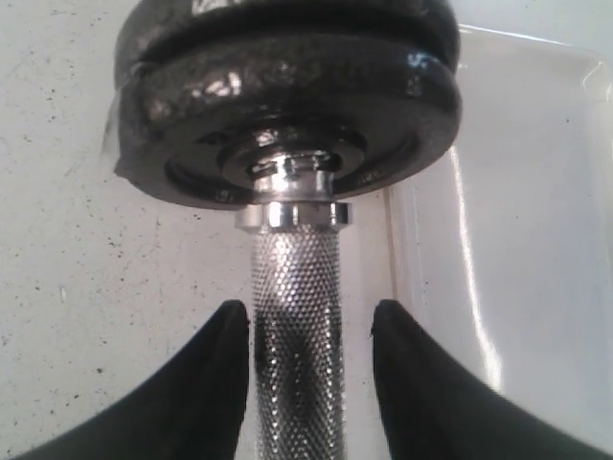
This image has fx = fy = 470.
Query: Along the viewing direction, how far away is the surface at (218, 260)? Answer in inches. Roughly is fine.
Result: approximately 6 in
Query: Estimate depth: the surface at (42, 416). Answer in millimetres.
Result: approximately 129 mm
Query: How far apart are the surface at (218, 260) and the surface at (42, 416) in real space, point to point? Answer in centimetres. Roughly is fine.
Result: approximately 7 cm
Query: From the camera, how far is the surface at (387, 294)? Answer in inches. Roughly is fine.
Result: approximately 8 in
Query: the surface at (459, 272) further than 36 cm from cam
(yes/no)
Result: no
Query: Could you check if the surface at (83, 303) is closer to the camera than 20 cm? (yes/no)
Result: yes
